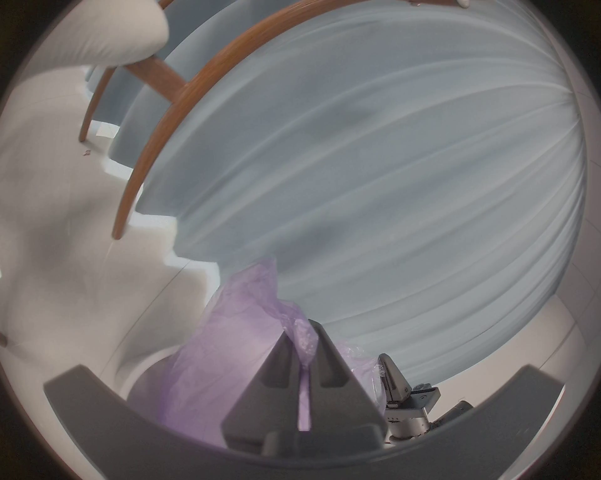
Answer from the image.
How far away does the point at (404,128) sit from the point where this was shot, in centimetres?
21.9 centimetres
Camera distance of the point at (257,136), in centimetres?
28.6 centimetres
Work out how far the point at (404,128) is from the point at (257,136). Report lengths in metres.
0.278 metres
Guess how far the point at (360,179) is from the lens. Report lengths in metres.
0.321 metres
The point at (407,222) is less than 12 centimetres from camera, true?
no
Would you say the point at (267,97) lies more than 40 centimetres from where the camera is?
no
